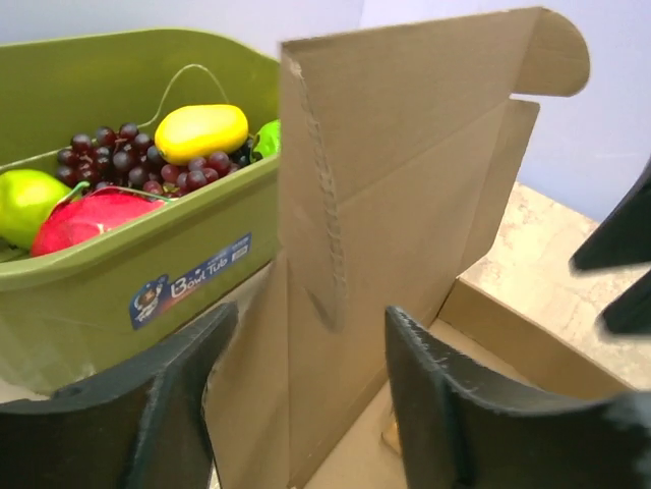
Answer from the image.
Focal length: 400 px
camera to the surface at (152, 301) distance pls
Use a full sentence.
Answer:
The z-distance from the camera to the surface at (152, 301) is 11.2 in.
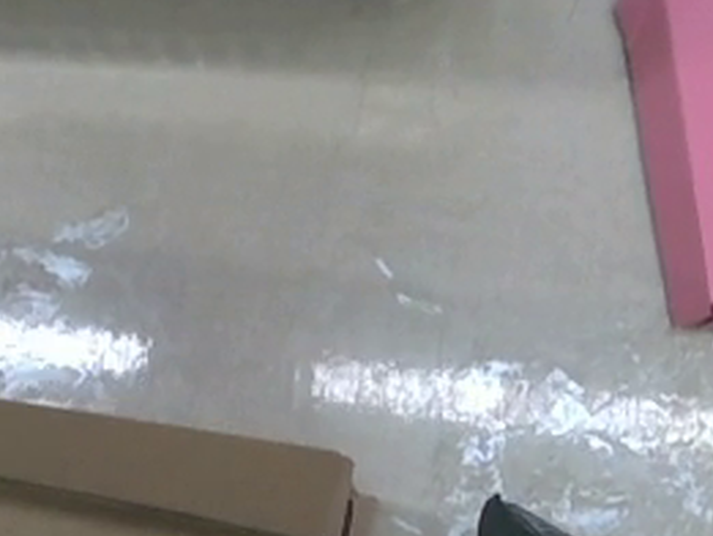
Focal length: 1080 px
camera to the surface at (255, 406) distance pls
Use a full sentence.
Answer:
The z-distance from the camera to the surface at (255, 406) is 16.4 in.
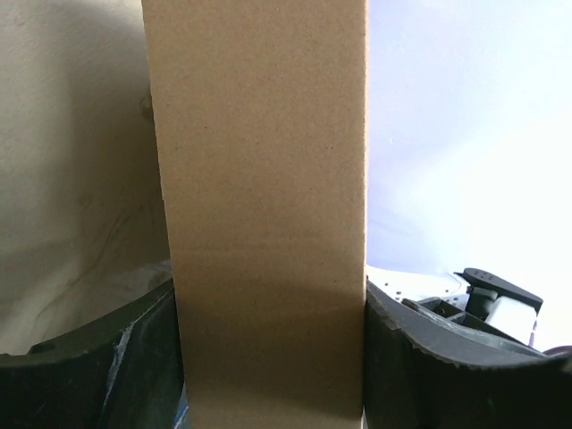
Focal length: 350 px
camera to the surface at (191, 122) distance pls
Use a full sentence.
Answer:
The z-distance from the camera to the surface at (191, 122) is 3.9 in.
